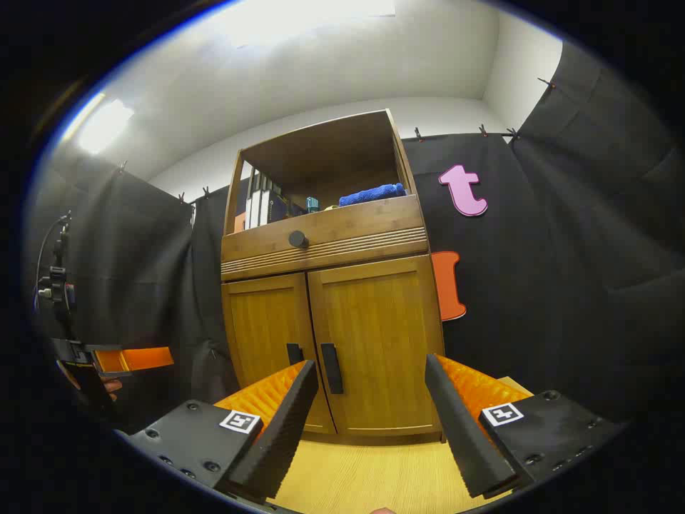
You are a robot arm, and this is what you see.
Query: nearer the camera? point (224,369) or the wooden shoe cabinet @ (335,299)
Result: the wooden shoe cabinet @ (335,299)
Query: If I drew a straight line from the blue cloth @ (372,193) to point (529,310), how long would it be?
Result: 872 mm
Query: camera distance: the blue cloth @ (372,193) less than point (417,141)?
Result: yes
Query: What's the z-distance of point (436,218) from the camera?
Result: 960 mm
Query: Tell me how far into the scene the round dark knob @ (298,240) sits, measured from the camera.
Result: 537 mm
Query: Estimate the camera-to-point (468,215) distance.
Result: 914 mm
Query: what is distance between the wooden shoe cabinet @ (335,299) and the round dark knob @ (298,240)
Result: 179 mm
